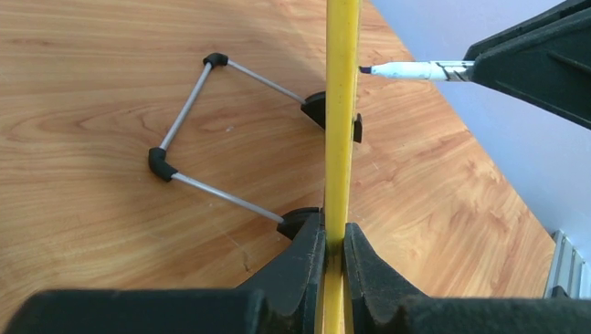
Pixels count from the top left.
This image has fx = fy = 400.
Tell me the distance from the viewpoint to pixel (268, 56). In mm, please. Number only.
437

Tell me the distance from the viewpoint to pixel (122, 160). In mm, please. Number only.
264

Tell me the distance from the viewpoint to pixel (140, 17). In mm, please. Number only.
352

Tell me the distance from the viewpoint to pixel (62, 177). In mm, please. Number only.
236

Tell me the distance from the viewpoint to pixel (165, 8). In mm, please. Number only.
380

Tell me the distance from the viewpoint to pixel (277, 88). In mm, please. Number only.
409

